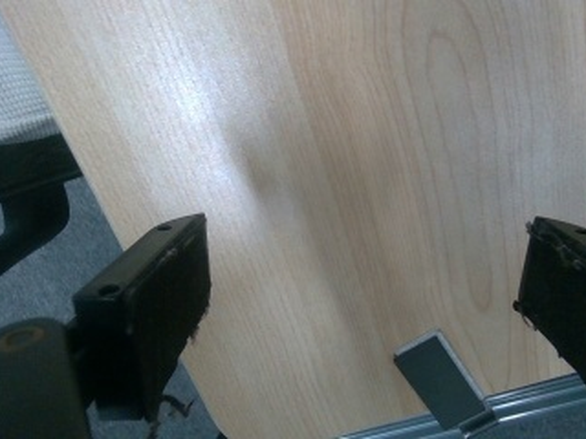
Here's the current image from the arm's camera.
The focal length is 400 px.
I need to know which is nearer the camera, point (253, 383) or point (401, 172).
point (401, 172)
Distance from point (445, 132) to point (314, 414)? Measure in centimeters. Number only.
12.8
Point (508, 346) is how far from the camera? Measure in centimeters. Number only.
15.6
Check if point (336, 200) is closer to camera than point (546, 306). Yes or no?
No.
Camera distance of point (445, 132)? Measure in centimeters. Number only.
13.1
